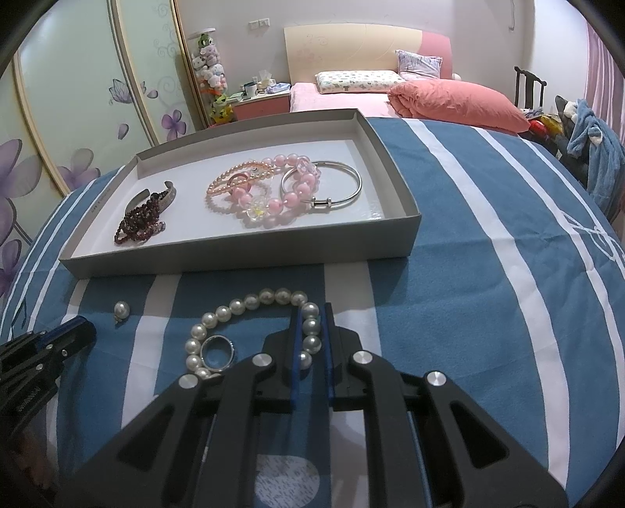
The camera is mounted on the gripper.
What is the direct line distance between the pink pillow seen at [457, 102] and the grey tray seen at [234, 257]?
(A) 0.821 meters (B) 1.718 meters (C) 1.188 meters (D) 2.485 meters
(C)
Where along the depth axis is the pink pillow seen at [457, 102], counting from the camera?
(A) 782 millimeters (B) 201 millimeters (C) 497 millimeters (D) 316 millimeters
(A)
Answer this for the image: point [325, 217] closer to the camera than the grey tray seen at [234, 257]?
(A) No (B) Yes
(A)
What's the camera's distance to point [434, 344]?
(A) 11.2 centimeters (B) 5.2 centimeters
(A)
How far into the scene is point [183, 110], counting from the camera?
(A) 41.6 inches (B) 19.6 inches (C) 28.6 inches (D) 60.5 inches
(D)
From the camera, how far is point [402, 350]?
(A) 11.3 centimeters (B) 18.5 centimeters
(A)
